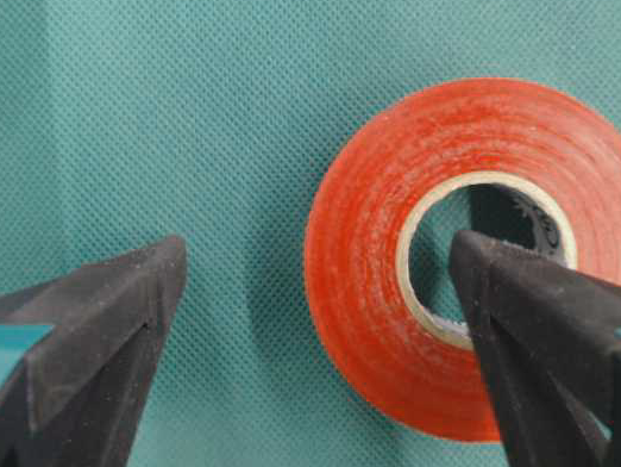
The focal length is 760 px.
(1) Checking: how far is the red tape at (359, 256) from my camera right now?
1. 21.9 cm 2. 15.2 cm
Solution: 2
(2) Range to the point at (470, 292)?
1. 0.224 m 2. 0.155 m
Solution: 2
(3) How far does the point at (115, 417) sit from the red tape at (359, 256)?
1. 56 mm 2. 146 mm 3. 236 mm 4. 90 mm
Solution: 1
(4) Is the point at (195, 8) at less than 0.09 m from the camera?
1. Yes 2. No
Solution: 2
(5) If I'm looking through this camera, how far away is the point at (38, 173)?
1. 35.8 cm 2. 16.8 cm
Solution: 2
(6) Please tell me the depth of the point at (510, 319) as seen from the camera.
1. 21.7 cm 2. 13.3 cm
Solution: 2
